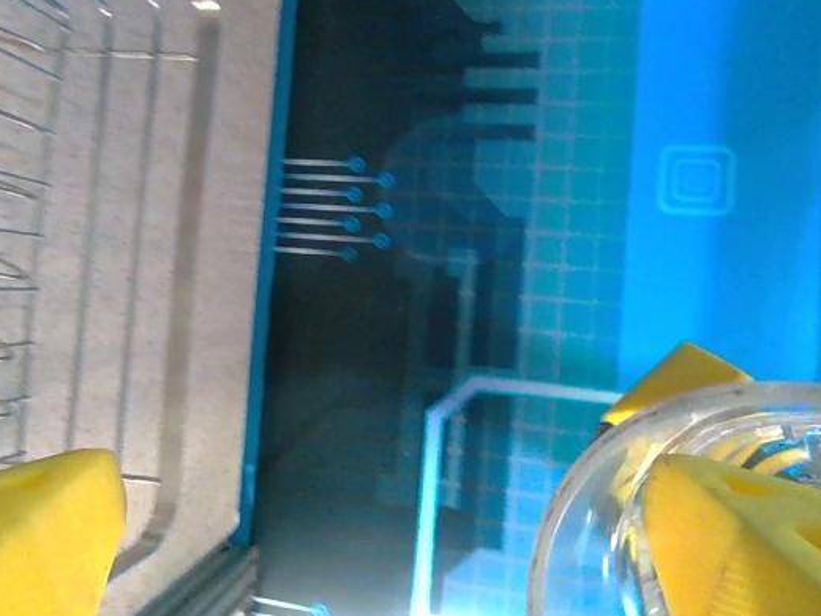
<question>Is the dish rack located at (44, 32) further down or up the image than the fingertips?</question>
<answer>Up.</answer>
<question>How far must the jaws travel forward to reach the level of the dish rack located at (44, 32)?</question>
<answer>Approximately 31.8 cm.</answer>
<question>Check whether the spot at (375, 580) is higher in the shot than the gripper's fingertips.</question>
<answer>No.</answer>
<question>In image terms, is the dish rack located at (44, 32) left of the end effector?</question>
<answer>Yes.</answer>
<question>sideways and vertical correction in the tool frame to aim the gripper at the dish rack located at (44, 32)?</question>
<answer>20.4 cm to the left; 2.8 cm up.</answer>
